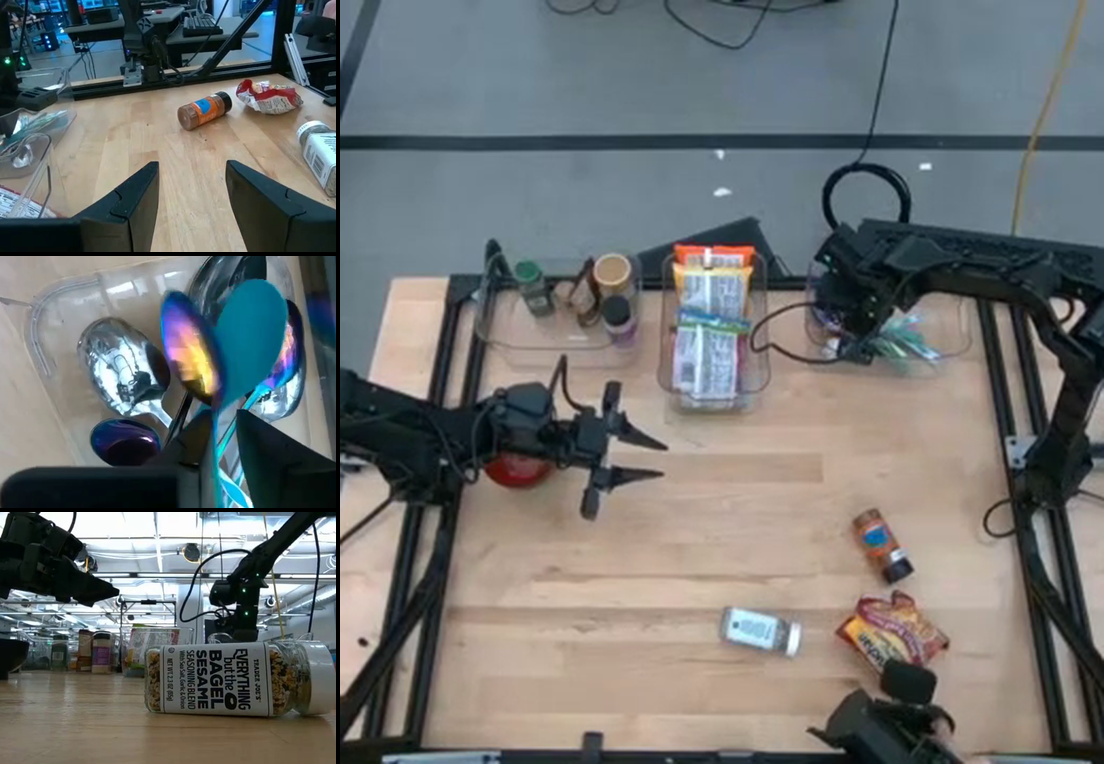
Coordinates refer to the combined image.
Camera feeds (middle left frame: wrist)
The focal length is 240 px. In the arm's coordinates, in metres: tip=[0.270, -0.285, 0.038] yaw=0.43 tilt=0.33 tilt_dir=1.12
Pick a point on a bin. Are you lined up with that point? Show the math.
Bin: pixel (39, 325)
Spot straight below the gripper: (203, 399)
Error right in the image: about -0.085 m
Error up in the image: about 0.043 m
Image right, in the arm's axes = (cos(yaw), sin(yaw)) = (cos(0.43), sin(0.43)) = (0.909, 0.417)
Image up, in the arm's axes = (-sin(yaw), cos(yaw)) = (-0.417, 0.909)
Move = error right * image right + error up * image up = -0.085 * (0.909, 0.417) + 0.043 * (-0.417, 0.909) = (-0.095, 0.004) m
New position = tip + move = (0.270, -0.285) + (-0.095, 0.004) = (0.175, -0.281) m
Distance to move = sqrt((-0.095)^2 + 0.004^2) = 0.095 m
Lined up (within 0.02 m)? 0.095 >= 0.02, so no
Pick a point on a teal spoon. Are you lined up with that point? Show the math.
Teal spoon: pixel (250, 325)
Spot straight below the gripper: (203, 399)
Error right in the image: about 0.008 m
Error up in the image: about 0.041 m
Image right, in the arm's axes = (cos(yaw), sin(yaw)) = (cos(0.43), sin(0.43)) = (0.909, 0.417)
Image up, in the arm's axes = (-sin(yaw), cos(yaw)) = (-0.417, 0.909)
Move = error right * image right + error up * image up = 0.008 * (0.909, 0.417) + 0.041 * (-0.417, 0.909) = (-0.010, 0.041) m
New position = tip + move = (0.270, -0.285) + (-0.010, 0.041) = (0.260, -0.244) m
Distance to move = sqrt((-0.010)^2 + 0.041^2) = 0.042 m
Lined up (within 0.02 m)? 0.042 >= 0.02, so no
